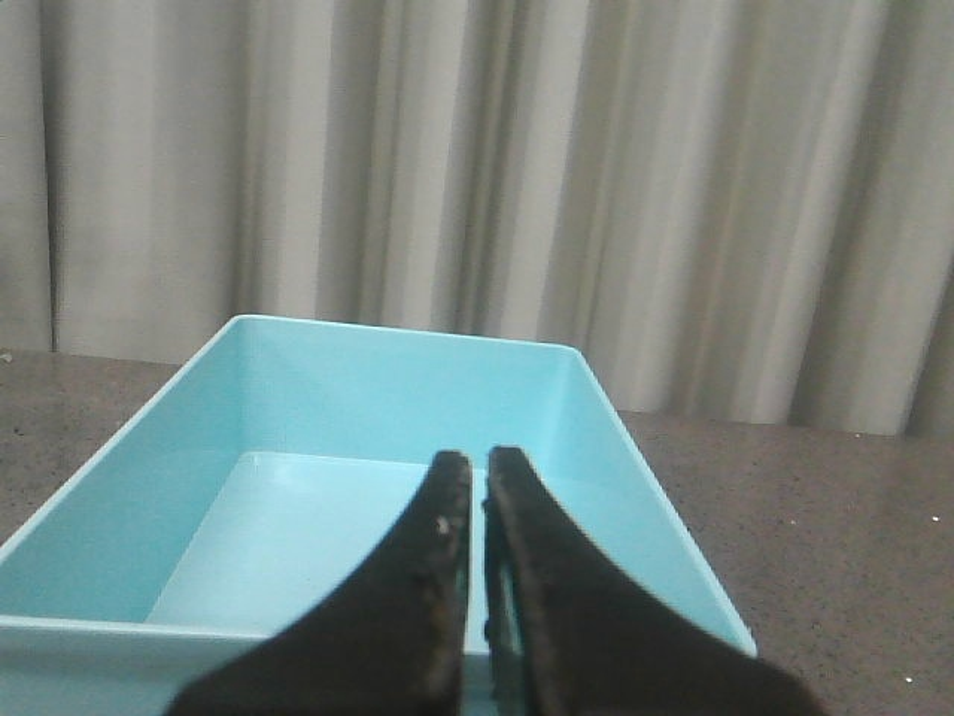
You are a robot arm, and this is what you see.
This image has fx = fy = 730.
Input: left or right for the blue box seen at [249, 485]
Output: Left.
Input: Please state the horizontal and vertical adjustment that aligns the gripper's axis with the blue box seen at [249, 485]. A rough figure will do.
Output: 6 inches to the left; 8 inches down.
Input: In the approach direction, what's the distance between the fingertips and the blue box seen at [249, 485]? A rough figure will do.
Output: 12 inches.
